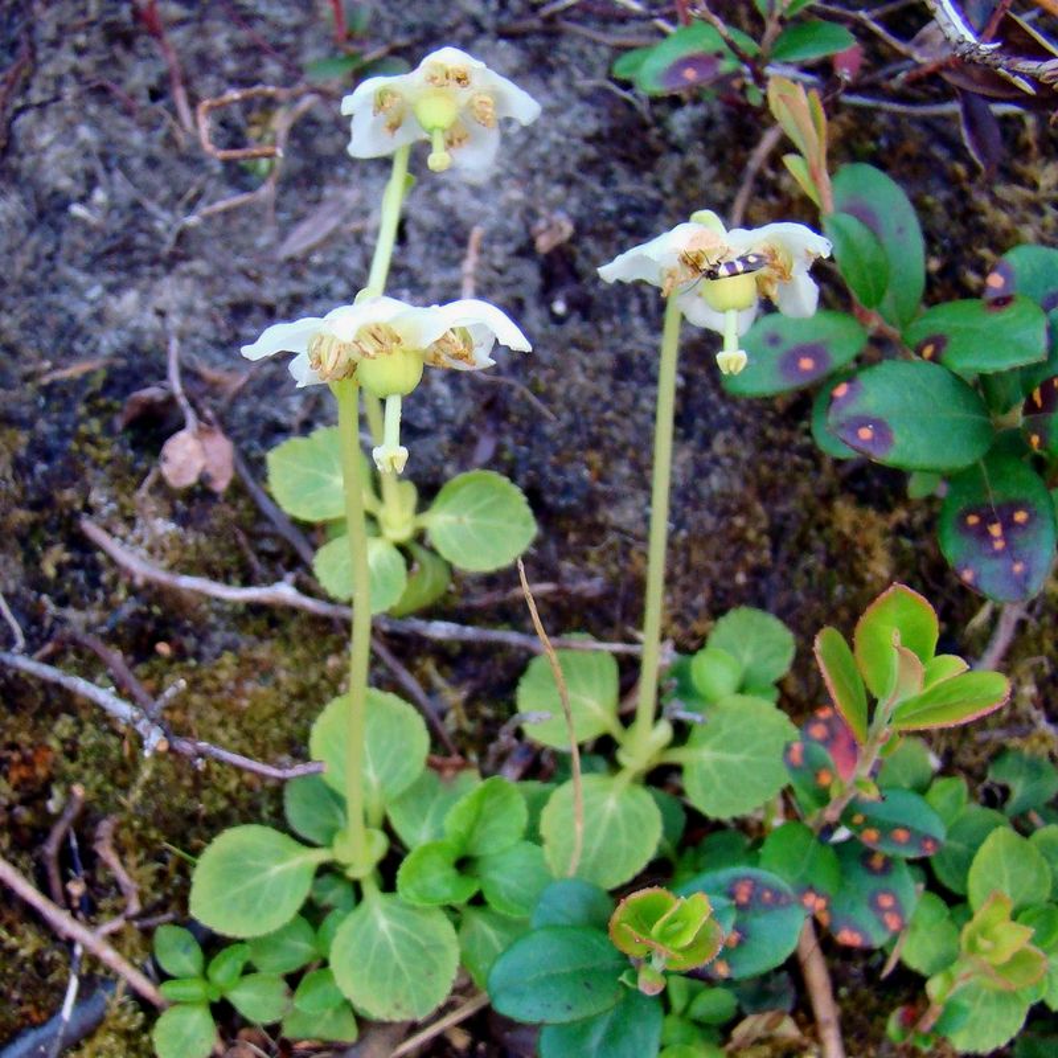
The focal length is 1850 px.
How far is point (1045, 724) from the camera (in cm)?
16.5
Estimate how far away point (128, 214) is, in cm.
16.9
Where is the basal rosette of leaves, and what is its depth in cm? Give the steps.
Position in the image: (400, 525)
Endpoints: (273, 493), (521, 552)
Size in pixels = √((521 - 273)² + (552 - 493)²) = 255 px
Real size ≈ 2.2 cm
Depth = focal length · real size / size in pixels = 1850 · 2.2 / 255 = 16.0 cm
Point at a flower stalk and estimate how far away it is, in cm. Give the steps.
Position in the image: (359, 612)
Endpoints: (351, 378), (359, 862)
Size in pixels = √((359 - 351)² + (862 - 378)²) = 484 px
Real size ≈ 3.7 cm
Depth = focal length · real size / size in pixels = 1850 · 3.7 / 484 = 14.1 cm
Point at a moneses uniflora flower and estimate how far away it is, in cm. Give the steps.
Position in the image: (390, 351)
Endpoints: (245, 356), (525, 337)
Size in pixels = √((525 - 245)² + (356 - 337)²) = 281 px
Real size ≈ 2.0 cm
Depth = focal length · real size / size in pixels = 1850 · 2.0 / 281 = 13.2 cm
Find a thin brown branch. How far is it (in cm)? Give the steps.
Position in the image: (323, 606)
Endpoints: (85, 534), (636, 653)
Size in pixels = √((636 - 85)² + (653 - 534)²) = 564 px
Real size ≈ 4.9 cm
Depth = focal length · real size / size in pixels = 1850 · 4.9 / 564 = 16.1 cm
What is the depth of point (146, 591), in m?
0.160
